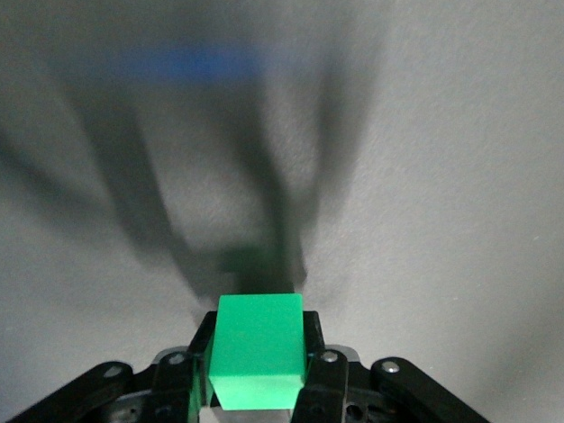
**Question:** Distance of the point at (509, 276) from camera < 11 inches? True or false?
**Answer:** True.

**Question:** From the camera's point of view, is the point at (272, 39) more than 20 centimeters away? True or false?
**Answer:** False.

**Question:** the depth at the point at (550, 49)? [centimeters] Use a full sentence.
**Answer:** Relative to the camera, the point at (550, 49) sits at a depth of 10.2 centimeters.

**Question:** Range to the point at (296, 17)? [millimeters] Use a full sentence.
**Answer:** From the viewpoint of this photo, the point at (296, 17) is 92 millimeters away.

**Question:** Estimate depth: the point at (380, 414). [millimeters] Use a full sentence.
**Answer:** The estimated depth of the point at (380, 414) from the camera is 104 millimeters.

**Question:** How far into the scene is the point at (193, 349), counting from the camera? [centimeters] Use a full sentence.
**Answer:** Along the camera's viewing axis, the point at (193, 349) is 12.7 centimeters out.

